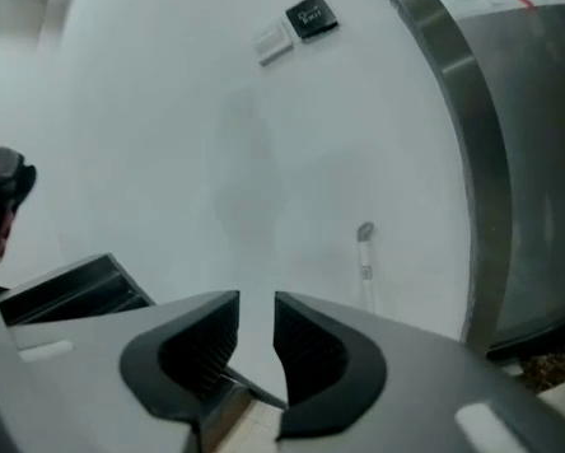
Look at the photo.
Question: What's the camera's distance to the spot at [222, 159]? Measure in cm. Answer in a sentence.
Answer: Along the camera's viewing axis, the spot at [222, 159] is 52.3 centimetres out.

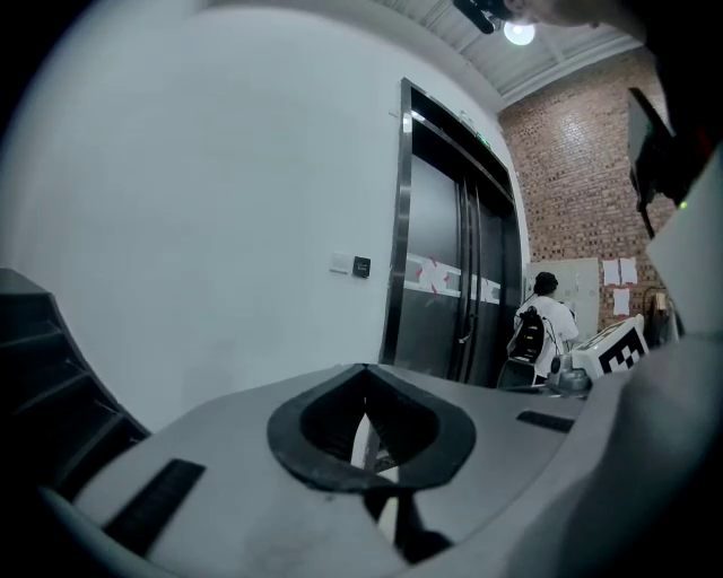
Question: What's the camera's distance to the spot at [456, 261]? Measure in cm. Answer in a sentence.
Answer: Along the camera's viewing axis, the spot at [456, 261] is 136.9 centimetres out.

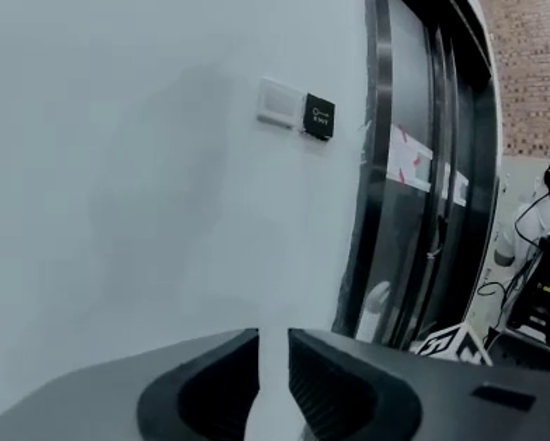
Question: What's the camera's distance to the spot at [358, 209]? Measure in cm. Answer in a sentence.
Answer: Along the camera's viewing axis, the spot at [358, 209] is 56.5 centimetres out.

